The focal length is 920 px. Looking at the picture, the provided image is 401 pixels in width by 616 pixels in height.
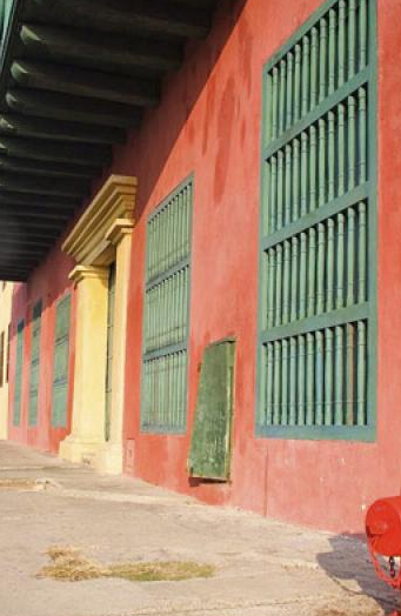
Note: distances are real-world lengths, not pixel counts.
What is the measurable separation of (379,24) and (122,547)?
2.94 metres

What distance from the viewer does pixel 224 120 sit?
7267mm

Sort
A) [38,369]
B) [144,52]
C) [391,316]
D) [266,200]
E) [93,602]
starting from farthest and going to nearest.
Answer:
[38,369], [144,52], [266,200], [391,316], [93,602]

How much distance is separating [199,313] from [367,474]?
3335 mm

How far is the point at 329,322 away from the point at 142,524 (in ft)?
5.34

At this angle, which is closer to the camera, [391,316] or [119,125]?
[391,316]

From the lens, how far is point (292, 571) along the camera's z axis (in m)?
3.73

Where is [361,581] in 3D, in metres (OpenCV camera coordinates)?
(0.60, 1.02, 3.51)

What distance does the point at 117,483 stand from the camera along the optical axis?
9.10 meters

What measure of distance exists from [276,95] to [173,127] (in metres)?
2.86

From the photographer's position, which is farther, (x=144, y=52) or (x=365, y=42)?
(x=144, y=52)

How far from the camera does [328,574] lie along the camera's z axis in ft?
12.1

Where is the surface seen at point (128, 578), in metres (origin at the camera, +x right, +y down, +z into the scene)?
(-0.27, 1.03, 3.56)

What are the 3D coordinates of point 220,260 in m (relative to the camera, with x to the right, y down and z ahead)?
(0.16, -0.38, 7.22)

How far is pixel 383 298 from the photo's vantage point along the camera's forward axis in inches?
178

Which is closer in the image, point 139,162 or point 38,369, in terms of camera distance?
point 139,162

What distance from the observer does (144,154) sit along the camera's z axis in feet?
33.1

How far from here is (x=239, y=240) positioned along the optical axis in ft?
22.2

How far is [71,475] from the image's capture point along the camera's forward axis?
10111 mm

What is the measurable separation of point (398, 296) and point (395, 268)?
0.14 metres

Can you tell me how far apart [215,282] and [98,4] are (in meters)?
2.45

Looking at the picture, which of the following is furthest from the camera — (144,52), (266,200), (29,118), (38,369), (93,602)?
(38,369)

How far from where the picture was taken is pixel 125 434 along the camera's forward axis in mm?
10507
